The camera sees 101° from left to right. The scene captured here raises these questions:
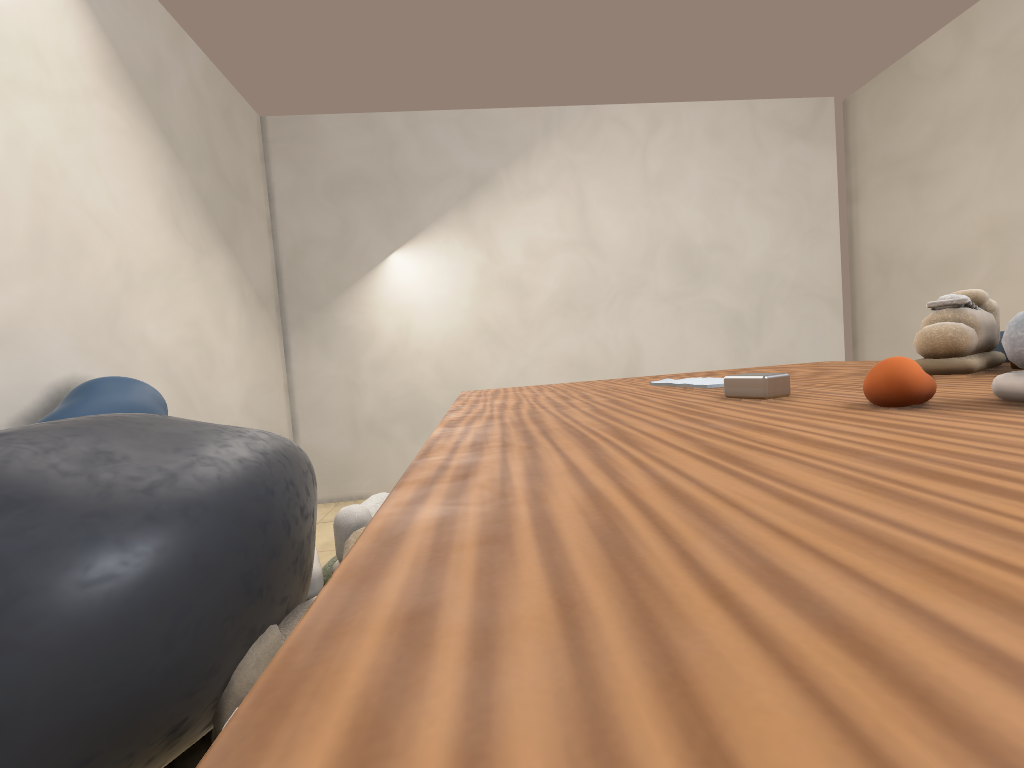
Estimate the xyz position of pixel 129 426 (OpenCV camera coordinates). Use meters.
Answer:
(-0.714, 0.079, 0.789)

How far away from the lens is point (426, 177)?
2.537 meters

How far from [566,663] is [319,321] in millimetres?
2741

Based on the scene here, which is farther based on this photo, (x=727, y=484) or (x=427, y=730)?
(x=727, y=484)

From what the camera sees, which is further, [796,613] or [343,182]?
[343,182]

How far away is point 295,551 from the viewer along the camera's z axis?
878 mm

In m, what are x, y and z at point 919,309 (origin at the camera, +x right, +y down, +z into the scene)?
(2.307, -0.422, 2.395)

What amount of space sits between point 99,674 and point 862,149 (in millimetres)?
3915

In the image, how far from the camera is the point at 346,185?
2.504m

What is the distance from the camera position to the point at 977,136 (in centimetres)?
206.0

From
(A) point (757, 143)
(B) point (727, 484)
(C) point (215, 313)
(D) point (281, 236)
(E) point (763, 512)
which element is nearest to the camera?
(E) point (763, 512)

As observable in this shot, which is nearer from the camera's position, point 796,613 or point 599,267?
point 796,613

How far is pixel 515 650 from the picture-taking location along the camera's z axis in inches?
3.16

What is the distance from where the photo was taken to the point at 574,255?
8.612 ft

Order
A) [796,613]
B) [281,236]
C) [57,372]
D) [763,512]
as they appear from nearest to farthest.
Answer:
[796,613]
[763,512]
[57,372]
[281,236]

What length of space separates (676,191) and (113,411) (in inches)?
113.87

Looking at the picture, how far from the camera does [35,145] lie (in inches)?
45.11

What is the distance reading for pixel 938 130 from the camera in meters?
2.226

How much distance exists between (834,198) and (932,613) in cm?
355.7

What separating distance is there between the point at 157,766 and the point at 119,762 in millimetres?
147

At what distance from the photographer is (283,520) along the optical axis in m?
0.844

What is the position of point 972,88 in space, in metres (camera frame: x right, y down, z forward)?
(2.248, -1.442, 2.064)

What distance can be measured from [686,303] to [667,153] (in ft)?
3.084
